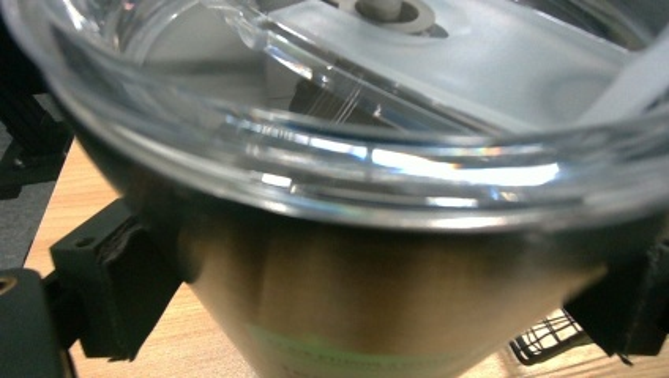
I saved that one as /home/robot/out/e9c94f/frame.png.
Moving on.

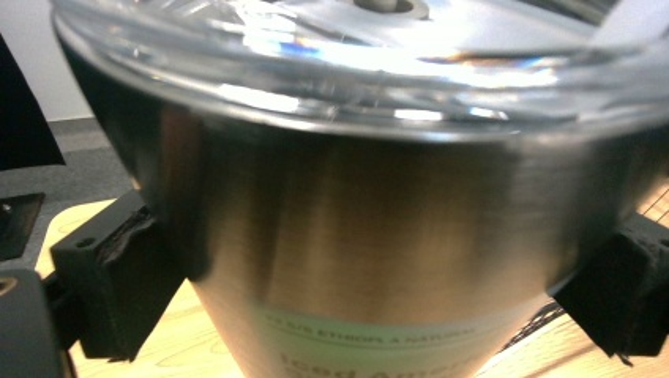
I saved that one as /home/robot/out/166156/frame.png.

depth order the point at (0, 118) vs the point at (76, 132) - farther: The point at (76, 132)
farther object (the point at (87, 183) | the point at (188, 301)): The point at (87, 183)
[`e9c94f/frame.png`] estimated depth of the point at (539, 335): 17.0 centimeters
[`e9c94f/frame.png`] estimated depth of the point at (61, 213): 22.2 centimeters
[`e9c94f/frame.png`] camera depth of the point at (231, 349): 16.9 centimeters
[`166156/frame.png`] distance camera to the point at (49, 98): 141.5 centimeters
